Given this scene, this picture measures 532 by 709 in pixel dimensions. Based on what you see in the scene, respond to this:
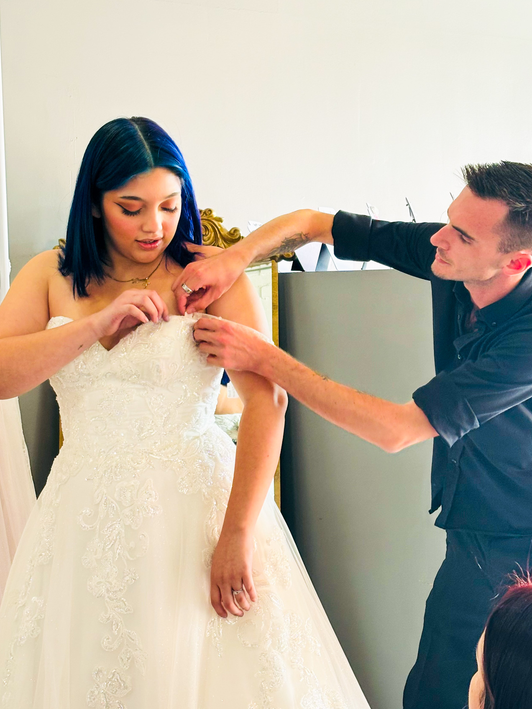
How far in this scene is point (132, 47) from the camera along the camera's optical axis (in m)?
2.35

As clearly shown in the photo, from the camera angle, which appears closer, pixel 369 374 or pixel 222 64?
pixel 369 374

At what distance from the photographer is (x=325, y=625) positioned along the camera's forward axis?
1.33 meters

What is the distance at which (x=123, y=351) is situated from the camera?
4.36ft

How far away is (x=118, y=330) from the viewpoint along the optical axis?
132 centimetres

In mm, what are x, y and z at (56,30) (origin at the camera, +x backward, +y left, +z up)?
(-2265, 646, 1001)

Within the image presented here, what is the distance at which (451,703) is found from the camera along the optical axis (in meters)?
1.52

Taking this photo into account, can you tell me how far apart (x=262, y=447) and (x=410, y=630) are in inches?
36.3

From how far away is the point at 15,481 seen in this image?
75.7 inches

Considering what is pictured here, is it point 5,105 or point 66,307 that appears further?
point 5,105

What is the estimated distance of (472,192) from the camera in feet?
4.28

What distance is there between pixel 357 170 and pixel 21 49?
1.20 meters

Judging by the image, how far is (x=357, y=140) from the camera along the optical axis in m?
2.66

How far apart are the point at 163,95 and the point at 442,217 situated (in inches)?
44.2

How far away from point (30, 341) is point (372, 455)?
3.47 ft

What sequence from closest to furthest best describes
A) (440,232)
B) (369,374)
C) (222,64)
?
(440,232) → (369,374) → (222,64)

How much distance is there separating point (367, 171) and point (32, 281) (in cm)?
161

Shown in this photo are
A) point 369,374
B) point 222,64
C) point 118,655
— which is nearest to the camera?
point 118,655

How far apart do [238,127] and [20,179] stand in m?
0.74

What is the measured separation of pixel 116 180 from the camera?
133 centimetres

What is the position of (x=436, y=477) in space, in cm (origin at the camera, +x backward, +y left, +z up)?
(-153, -35, -26)

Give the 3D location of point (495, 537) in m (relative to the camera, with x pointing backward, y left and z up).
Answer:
(-1.43, -0.44, -0.35)

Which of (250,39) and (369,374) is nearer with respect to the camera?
(369,374)
